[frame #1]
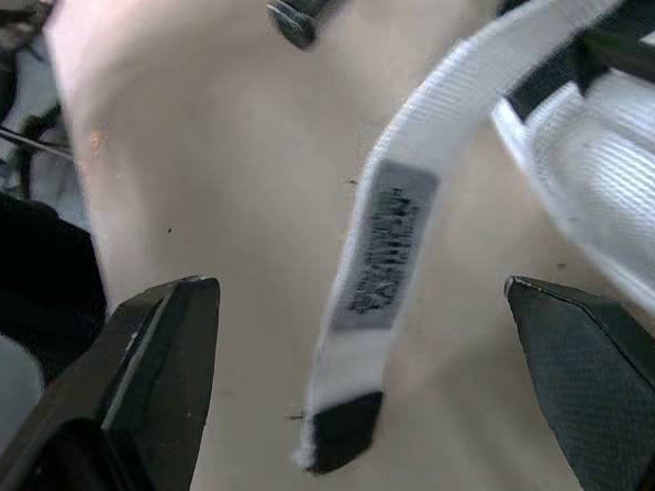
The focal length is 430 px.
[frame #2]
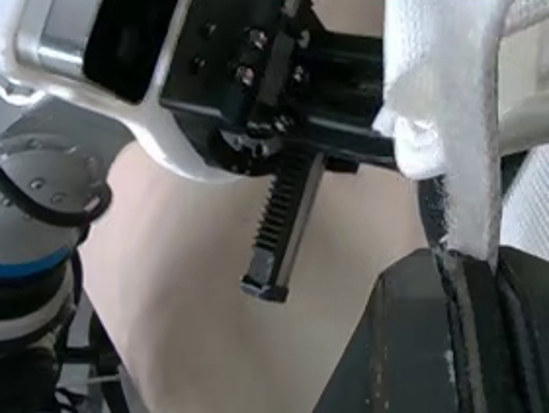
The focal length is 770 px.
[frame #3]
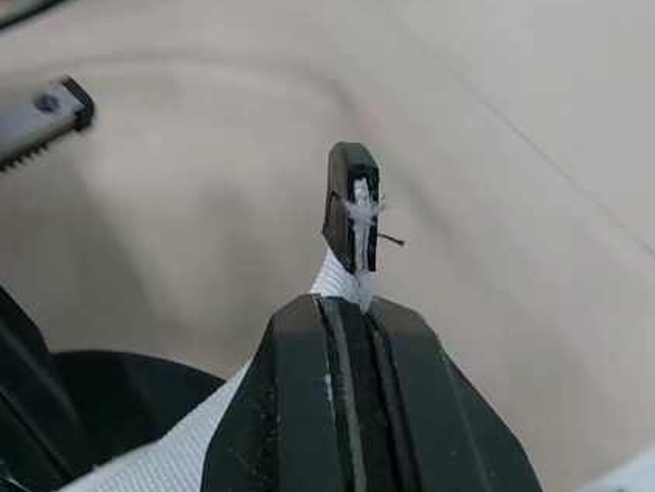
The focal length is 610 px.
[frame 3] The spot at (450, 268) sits 20.1 centimeters from the camera.
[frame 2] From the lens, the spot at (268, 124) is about 21.1 centimeters away.
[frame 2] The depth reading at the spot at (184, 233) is 39.9 centimeters.
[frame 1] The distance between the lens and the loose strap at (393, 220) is 9.5 centimeters.
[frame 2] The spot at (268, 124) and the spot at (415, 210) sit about 6.0 centimeters from each other.
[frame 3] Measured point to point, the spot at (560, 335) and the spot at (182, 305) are 11.5 centimeters apart.
